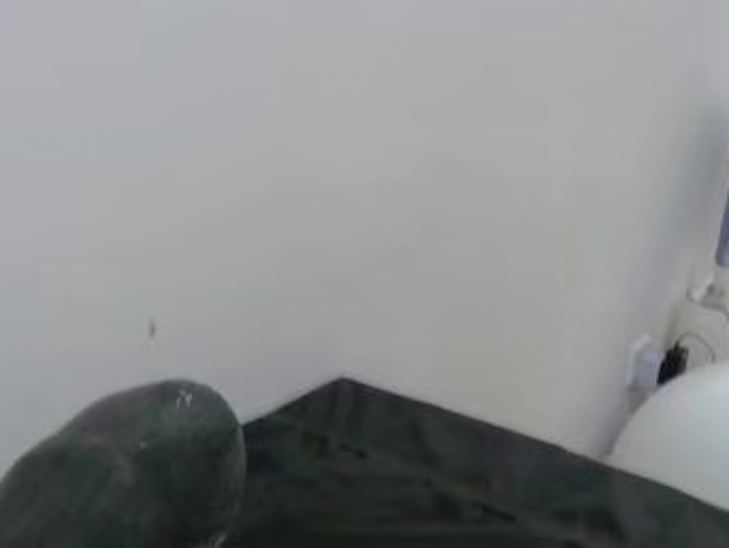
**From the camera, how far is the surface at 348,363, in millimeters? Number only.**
782

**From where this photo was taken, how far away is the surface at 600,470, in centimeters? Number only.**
69.1

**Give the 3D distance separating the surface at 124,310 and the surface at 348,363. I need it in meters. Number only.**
0.260

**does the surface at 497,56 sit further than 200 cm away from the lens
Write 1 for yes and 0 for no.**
0

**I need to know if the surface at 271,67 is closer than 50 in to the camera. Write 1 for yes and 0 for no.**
1

